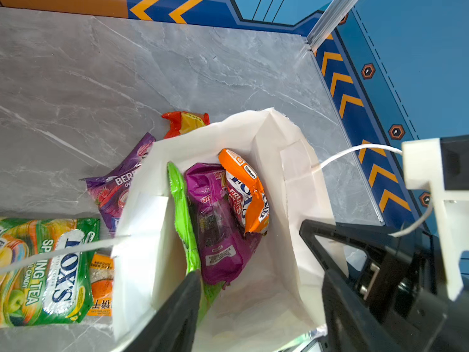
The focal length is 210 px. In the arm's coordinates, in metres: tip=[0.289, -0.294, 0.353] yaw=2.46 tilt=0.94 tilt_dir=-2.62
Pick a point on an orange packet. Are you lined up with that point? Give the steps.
Orange packet: at (245, 188)
Spot straight below the gripper: (173, 262)
Offset right in the picture ≈ 0.048 m
Offset up in the picture ≈ 0.080 m
Picture right, in the arm's axes = (cos(yaw), sin(yaw)) = (cos(2.46), sin(2.46)) = (-0.777, 0.630)
Picture up, in the arm's axes = (-sin(yaw), cos(yaw)) = (-0.630, -0.777)
Move = offset right · picture right + offset up · picture up = 0.048 · (-0.777, 0.630) + 0.080 · (-0.630, -0.777) = (-0.088, -0.032) m
Target = tip + move = (0.289, -0.294) + (-0.088, -0.032) = (0.201, -0.326) m
Length of the move = √((-0.088)² + (-0.032)²) = 0.094 m
Lined up (within 0.02 m)? 0.094 ≥ 0.02, so no
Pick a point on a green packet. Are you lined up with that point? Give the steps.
Green packet: at (41, 294)
Spot straight below the gripper: (173, 262)
Offset right in the picture ≈ -0.160 m
Offset up in the picture ≈ -0.032 m
Picture right, in the arm's axes = (cos(yaw), sin(yaw)) = (cos(2.46), sin(2.46)) = (-0.777, 0.630)
Picture up, in the arm's axes = (-sin(yaw), cos(yaw)) = (-0.630, -0.777)
Move = offset right · picture right + offset up · picture up = -0.160 · (-0.777, 0.630) + (-0.032) · (-0.630, -0.777) = (0.144, -0.076) m
Target = tip + move = (0.289, -0.294) + (0.144, -0.076) = (0.433, -0.370) m
Length of the move = √(0.144² + (-0.076)²) = 0.163 m
Lined up (within 0.02 m)? 0.163 ≥ 0.02, so no
